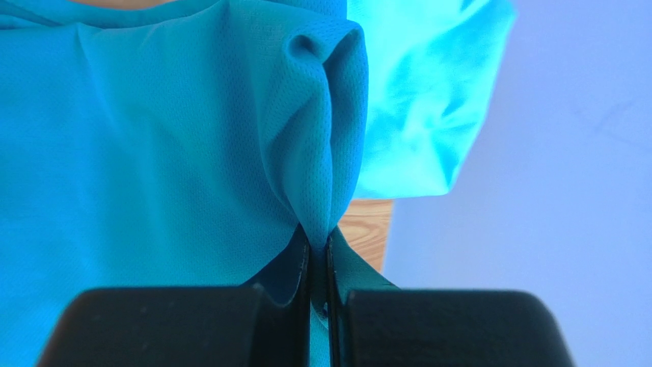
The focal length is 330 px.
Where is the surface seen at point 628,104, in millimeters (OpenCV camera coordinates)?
(315, -80, 334)

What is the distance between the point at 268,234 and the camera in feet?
0.52

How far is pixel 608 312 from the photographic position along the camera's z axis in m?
0.34

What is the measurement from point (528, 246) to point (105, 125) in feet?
1.45

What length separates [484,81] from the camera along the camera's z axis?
307 millimetres

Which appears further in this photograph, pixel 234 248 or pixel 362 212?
pixel 362 212

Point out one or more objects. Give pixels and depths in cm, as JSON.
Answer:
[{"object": "folded mint green t-shirt", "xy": [413, 100], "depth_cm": 28.9}, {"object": "folded deep teal t-shirt", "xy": [153, 153], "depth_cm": 17.4}]

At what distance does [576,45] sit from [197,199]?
42.8 centimetres

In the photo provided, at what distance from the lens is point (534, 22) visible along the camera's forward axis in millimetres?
386

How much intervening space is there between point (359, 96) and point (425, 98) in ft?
0.60

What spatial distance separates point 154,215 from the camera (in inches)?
7.03

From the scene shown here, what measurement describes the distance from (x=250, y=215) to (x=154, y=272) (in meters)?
0.07

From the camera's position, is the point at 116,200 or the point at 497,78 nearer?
the point at 116,200

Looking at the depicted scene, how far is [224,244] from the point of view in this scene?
6.52 inches

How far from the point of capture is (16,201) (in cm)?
17.2

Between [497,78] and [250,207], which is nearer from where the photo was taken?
[250,207]

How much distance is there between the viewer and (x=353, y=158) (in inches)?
5.16

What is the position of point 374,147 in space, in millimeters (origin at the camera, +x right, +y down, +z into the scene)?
(44, -30, 279)
